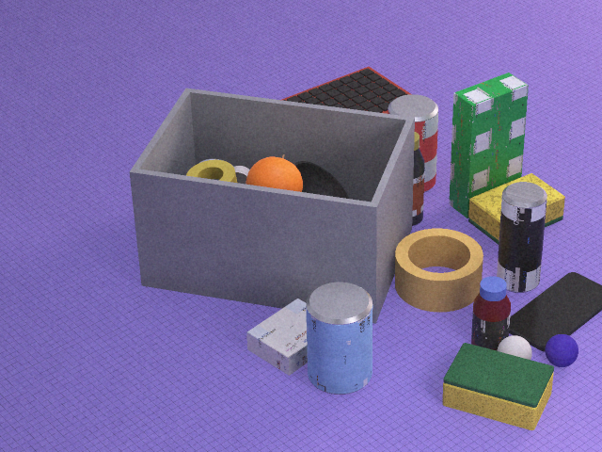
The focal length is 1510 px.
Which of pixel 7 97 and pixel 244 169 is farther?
pixel 7 97

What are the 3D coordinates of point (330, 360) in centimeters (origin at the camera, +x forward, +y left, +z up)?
(167.0, -3.3, -14.9)

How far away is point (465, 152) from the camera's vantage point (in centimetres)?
192.5

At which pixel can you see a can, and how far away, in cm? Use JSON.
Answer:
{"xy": [340, 337], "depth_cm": 164.9}

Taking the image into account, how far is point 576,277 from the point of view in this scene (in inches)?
73.04

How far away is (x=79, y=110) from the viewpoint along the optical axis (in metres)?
2.220

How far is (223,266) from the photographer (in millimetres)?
1820

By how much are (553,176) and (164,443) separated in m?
0.708

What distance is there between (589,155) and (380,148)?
0.361m

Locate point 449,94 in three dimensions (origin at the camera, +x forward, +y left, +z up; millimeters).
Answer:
(2233, -220, 195)

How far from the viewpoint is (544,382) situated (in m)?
1.651

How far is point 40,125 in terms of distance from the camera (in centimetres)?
218.8

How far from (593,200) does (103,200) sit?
2.149ft

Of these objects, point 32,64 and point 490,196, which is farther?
point 32,64

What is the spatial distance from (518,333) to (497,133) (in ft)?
0.949

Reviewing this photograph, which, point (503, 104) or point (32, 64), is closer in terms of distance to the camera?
point (503, 104)

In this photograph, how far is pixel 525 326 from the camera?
1.781 metres

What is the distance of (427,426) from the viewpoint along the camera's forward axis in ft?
5.441
